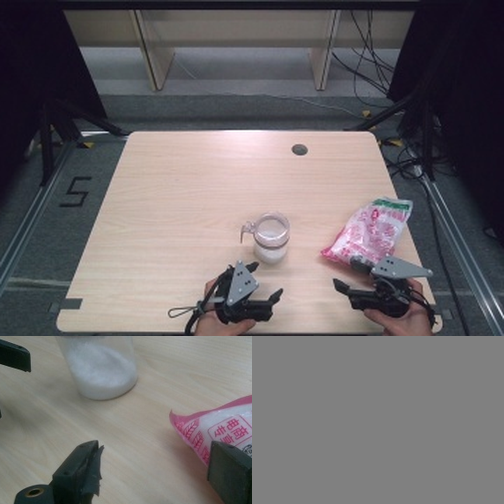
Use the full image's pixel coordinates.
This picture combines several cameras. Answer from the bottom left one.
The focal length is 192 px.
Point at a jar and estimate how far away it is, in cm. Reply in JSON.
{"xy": [101, 364], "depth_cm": 19.3}
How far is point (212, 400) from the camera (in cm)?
20.7
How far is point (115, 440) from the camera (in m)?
0.19
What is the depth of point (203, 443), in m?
0.14
